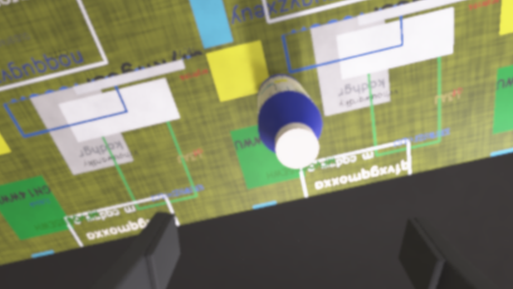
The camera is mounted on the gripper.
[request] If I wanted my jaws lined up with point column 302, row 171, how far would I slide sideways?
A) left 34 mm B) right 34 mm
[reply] B
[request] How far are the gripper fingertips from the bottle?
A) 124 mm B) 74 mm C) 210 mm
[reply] A
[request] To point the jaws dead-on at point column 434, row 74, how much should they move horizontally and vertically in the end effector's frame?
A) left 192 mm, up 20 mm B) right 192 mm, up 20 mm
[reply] B
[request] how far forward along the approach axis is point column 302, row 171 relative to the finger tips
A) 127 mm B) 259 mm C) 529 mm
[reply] B
